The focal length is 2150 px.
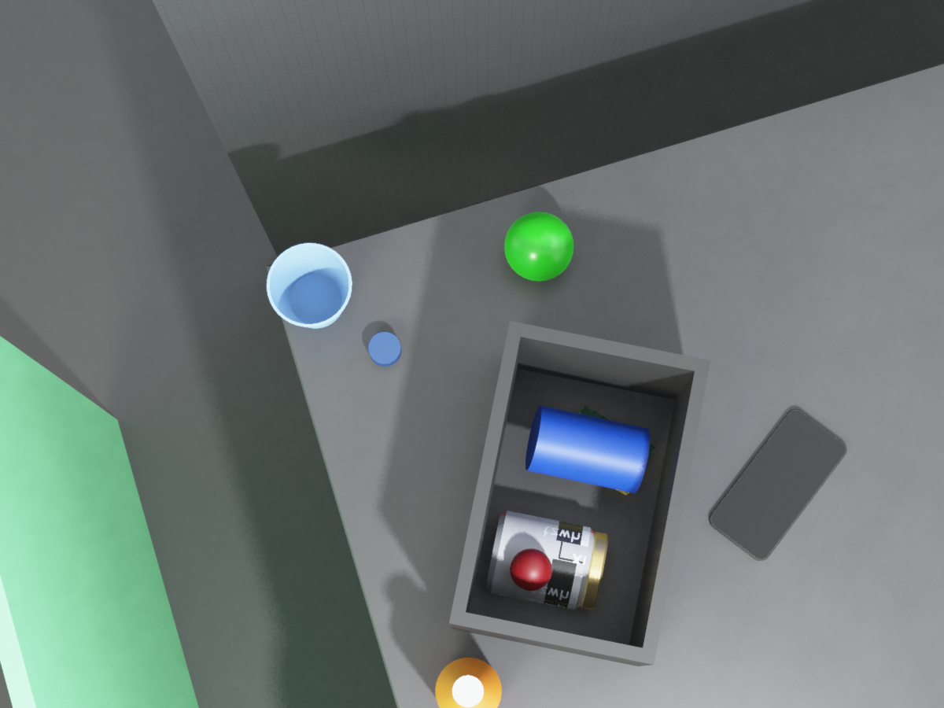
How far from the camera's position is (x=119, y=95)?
3142 millimetres

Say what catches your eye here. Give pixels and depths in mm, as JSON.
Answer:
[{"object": "jar", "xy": [564, 553], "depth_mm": 2200}, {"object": "cylinder", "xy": [385, 348], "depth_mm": 2302}]

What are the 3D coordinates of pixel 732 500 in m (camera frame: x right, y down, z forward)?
(0.278, 0.156, 2.288)

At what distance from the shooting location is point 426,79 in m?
2.400

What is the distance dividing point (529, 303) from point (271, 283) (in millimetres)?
284

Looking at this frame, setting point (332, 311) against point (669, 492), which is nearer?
point (669, 492)

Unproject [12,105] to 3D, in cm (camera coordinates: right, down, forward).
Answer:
(-67.1, -36.3, 314.1)

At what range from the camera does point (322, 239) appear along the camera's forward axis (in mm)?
3024

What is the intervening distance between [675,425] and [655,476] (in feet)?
0.309

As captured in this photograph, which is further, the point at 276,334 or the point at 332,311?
the point at 276,334

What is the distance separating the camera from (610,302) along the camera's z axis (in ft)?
7.643

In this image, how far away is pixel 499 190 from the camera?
120.52 inches

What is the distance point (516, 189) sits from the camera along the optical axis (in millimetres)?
3085

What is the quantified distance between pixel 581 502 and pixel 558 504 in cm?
2.5

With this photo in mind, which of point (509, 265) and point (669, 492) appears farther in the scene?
point (509, 265)

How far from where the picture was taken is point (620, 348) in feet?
6.888

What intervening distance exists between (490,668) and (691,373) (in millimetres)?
352

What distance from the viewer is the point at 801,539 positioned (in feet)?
7.512
